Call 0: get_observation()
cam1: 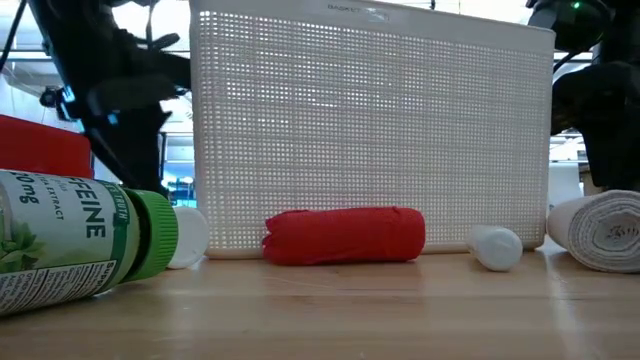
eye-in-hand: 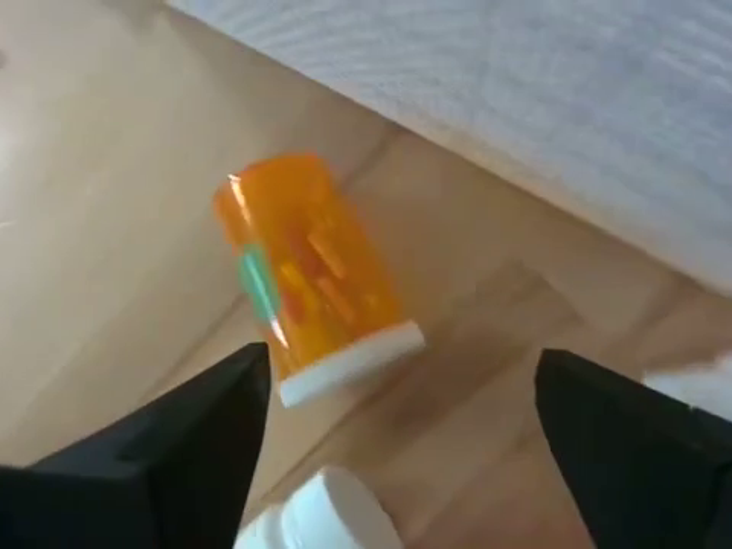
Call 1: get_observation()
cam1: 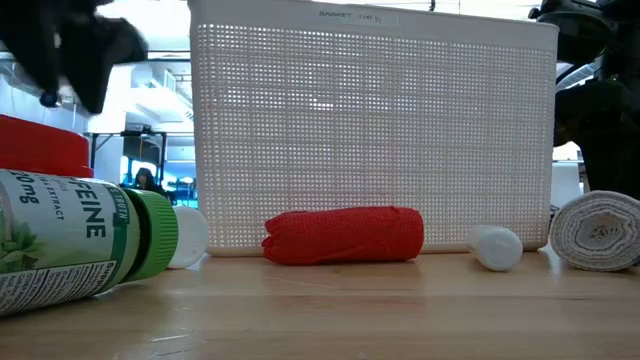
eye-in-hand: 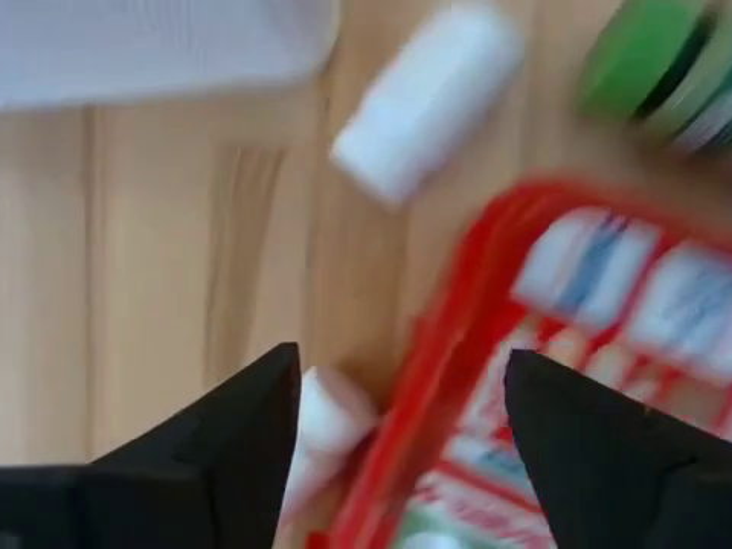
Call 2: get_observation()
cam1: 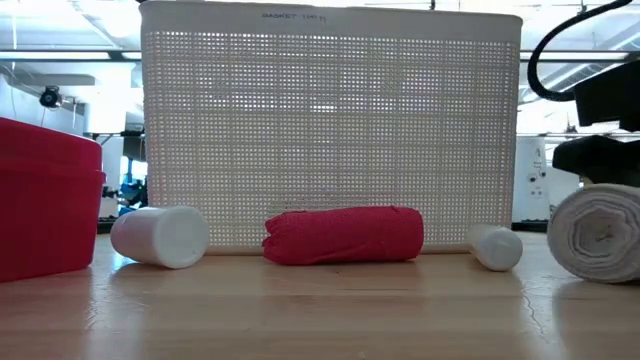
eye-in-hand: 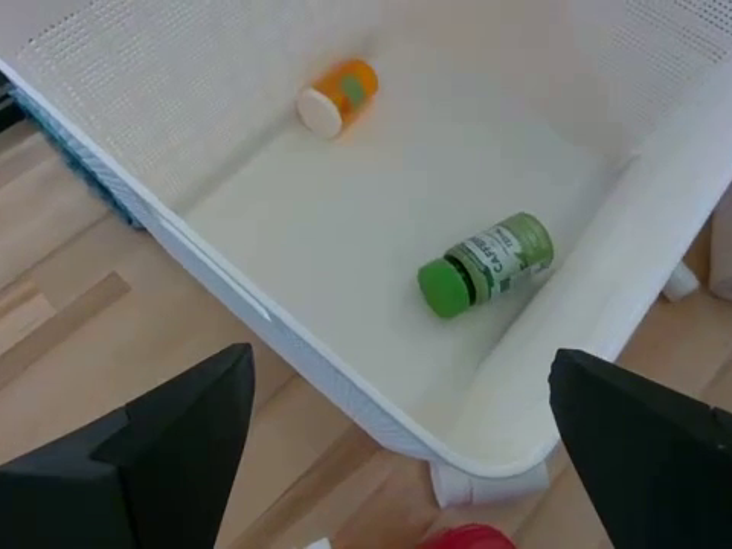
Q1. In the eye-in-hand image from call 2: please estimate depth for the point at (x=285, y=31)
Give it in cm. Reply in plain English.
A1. About 39.5 centimeters.

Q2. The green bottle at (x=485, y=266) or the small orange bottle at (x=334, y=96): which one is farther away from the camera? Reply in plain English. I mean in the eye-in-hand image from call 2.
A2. The small orange bottle sits farther back.

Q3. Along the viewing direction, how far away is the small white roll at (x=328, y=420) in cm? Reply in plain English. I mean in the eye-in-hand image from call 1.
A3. Roughly 20.2 centimeters from the viewpoint.

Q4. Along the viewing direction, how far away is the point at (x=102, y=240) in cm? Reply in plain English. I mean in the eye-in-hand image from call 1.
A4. Somewhere near 22.3 centimeters.

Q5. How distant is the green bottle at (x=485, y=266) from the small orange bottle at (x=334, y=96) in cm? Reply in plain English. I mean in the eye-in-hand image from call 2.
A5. That's roughly 19.8 centimeters.

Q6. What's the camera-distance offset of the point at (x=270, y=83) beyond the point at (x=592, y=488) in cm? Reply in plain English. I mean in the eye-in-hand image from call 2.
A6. Just about 32.2 centimeters.

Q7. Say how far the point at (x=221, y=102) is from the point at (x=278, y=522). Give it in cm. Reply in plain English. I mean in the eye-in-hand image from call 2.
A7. I get 30.8 centimeters.

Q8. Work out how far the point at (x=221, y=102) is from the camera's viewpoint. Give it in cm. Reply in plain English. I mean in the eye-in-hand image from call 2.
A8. Maybe 37.5 centimeters.

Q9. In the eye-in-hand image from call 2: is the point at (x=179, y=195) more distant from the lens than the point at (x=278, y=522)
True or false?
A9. True.

